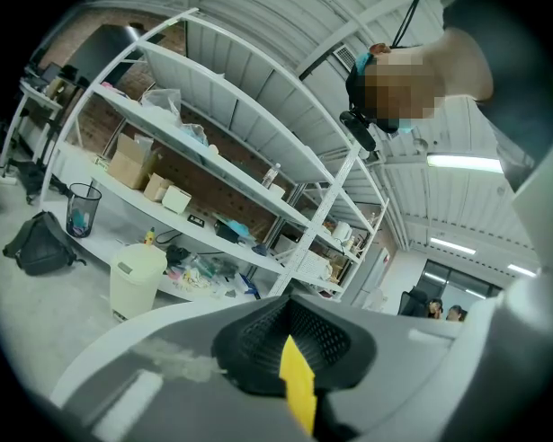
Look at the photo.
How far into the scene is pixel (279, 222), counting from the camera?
It's 1.49m away.

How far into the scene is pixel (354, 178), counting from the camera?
It's 1.40m away.

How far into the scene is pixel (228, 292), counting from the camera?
It's 0.97m away.

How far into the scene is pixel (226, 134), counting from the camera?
It's 1.18m away.

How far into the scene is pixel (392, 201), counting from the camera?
It's 2.08m away.

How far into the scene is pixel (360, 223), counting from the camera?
It's 1.49m away.

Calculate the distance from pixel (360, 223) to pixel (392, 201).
Somewhere around 1.37m.

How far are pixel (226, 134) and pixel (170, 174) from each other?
They're about 0.65m apart.

